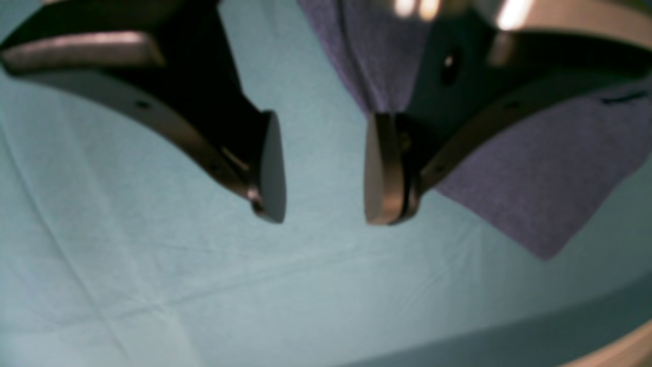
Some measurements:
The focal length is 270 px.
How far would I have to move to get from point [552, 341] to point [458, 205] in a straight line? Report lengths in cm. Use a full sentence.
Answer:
The direct distance between point [552, 341] and point [458, 205] works out to 23.8 cm.
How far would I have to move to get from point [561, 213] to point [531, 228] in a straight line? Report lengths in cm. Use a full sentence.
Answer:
The direct distance between point [561, 213] and point [531, 228] works out to 3.2 cm.
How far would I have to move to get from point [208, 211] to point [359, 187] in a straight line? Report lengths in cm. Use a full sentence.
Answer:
The direct distance between point [208, 211] and point [359, 187] works out to 13.3 cm.
